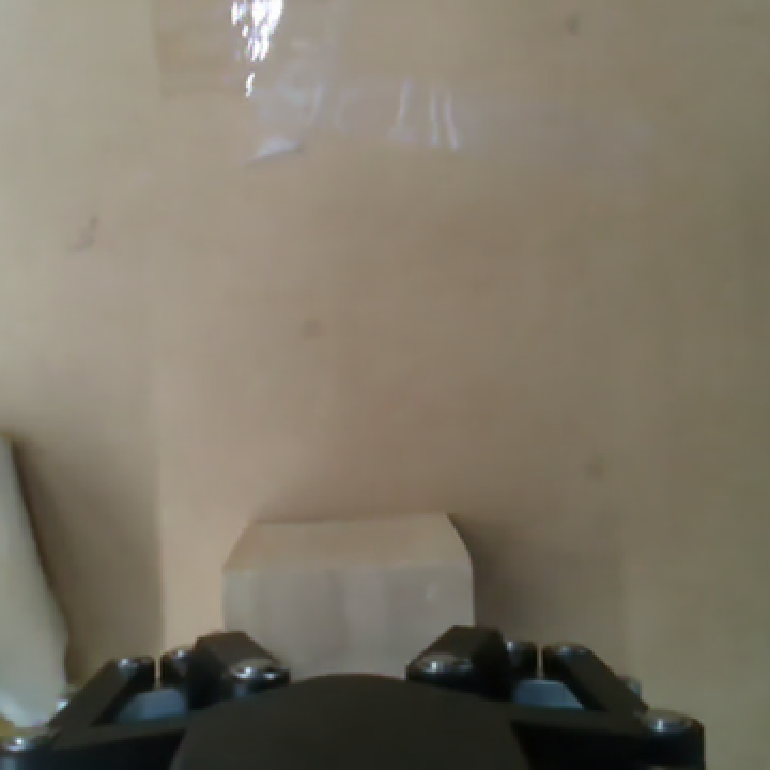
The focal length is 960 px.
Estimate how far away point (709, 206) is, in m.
0.286
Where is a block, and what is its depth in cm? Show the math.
Pixel: (345, 589)
Opposite edges: (225, 599), (471, 594)
Apparent size = √((471 - 225)² + (599 - 594)²) = 246 px
Physical size ≈ 5.1 cm
Depth = focal length · physical size / apparent size = 960 · 5.1 / 246 = 19.9 cm
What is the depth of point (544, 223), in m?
0.285
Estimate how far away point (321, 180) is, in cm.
28.4
